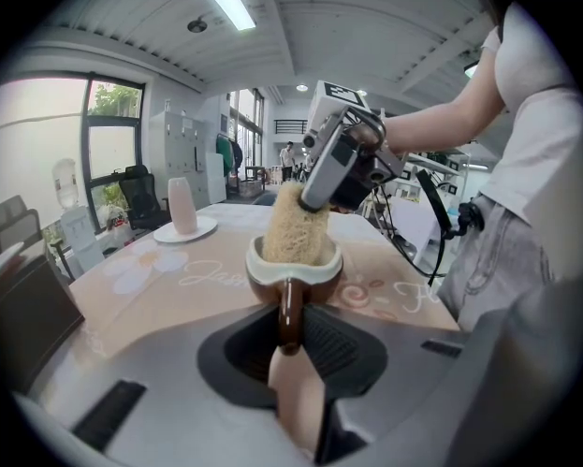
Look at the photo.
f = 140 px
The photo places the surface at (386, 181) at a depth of 16 centimeters.
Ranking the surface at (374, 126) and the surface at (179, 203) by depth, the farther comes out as the surface at (179, 203).
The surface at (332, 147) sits 12 centimeters from the camera.
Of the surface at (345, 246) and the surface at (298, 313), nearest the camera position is the surface at (298, 313).
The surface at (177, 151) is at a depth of 151 centimeters.
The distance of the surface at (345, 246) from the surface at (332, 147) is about 21 centimeters.
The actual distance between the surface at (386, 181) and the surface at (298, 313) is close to 19 centimeters.
